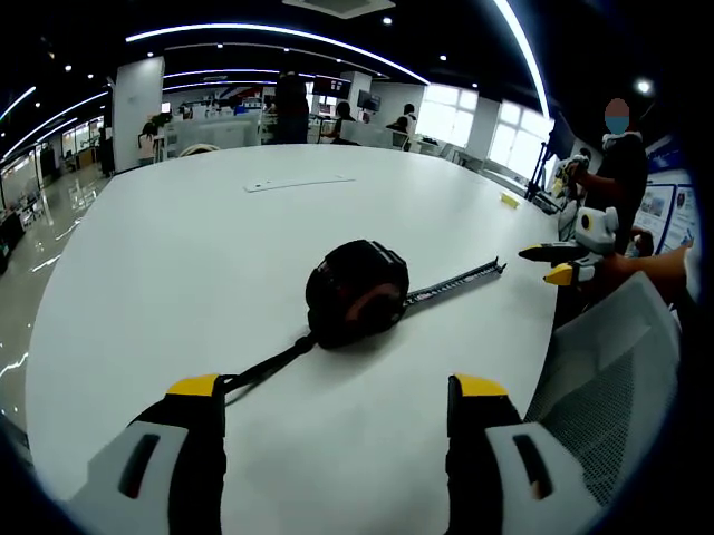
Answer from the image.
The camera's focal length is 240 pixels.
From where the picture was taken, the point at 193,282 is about 224mm away.
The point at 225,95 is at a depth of 4260mm.
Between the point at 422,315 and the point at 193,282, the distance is 258mm.
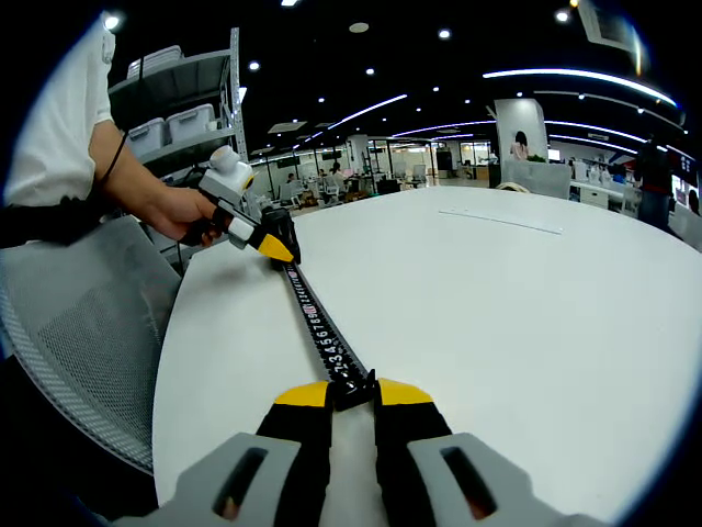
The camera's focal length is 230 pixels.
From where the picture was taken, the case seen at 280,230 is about 322mm away.
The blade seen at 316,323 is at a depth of 181mm.
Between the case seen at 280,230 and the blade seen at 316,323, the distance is 191mm.
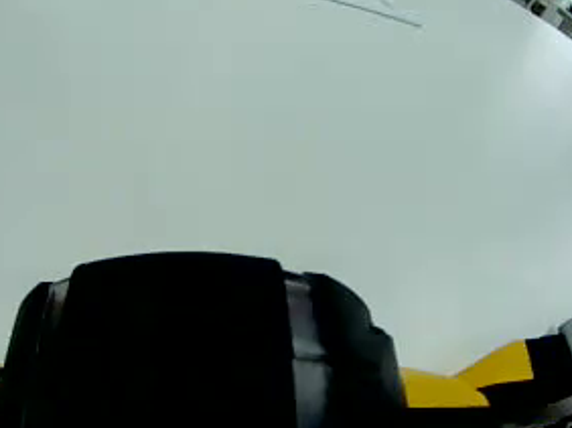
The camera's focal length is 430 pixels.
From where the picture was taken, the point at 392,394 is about 86mm away.
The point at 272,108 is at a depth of 246mm.
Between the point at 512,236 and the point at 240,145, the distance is 188mm.
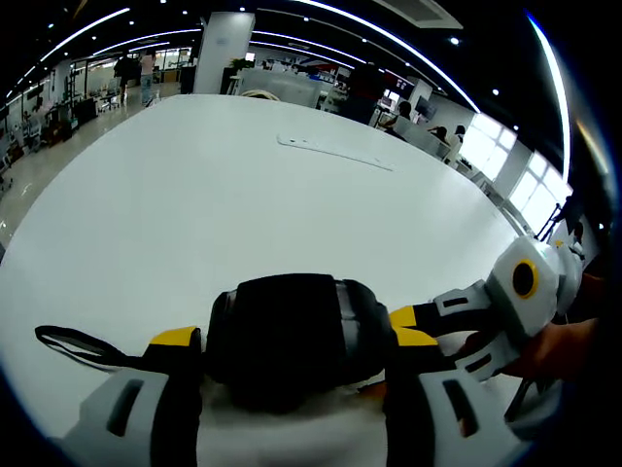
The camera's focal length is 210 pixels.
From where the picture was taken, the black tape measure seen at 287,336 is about 61mm away.
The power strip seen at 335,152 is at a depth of 425mm.
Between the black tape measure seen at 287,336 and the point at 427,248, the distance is 282mm.
